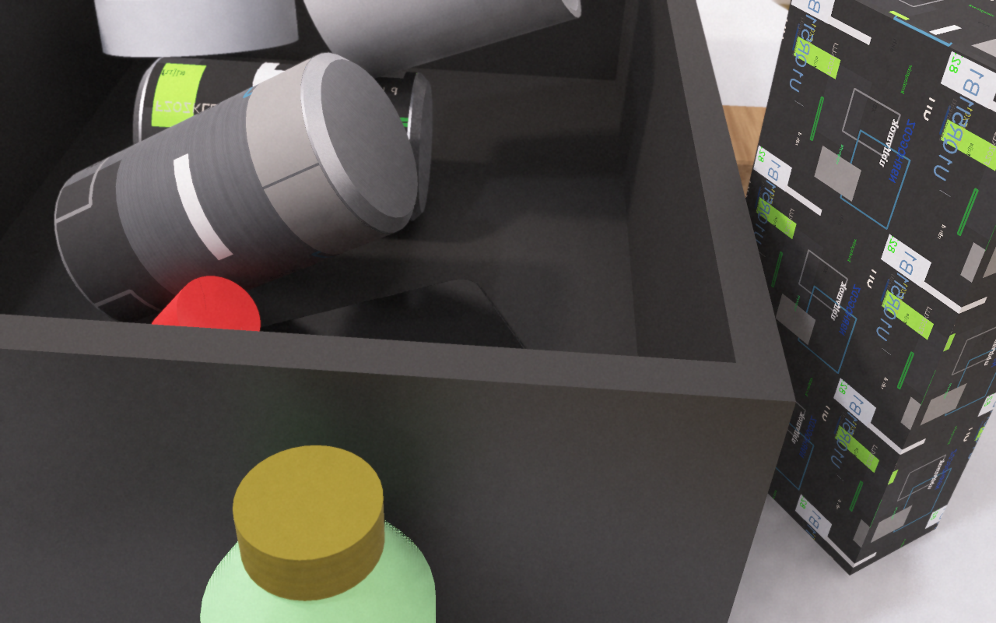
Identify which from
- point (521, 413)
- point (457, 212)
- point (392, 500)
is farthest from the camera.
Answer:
point (457, 212)

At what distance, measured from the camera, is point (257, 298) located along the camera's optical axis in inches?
16.84

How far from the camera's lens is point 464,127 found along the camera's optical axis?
54.8 cm

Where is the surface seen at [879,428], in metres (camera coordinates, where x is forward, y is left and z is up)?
(0.302, -0.112, -0.034)

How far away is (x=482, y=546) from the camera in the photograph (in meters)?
0.258

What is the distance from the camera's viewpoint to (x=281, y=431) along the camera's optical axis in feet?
0.775

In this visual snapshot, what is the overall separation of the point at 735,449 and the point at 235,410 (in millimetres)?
113

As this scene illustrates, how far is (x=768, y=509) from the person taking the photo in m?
0.355

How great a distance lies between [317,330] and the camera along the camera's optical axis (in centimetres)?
40.1

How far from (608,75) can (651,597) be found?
391mm

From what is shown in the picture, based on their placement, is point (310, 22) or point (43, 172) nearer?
point (43, 172)

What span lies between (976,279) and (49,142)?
415 millimetres

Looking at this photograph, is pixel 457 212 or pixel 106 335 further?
pixel 457 212

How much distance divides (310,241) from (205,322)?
1.80 inches

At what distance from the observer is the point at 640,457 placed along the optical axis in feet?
0.772

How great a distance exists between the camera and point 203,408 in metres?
0.233

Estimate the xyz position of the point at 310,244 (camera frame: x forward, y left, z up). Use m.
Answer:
(0.353, 0.064, 0.023)
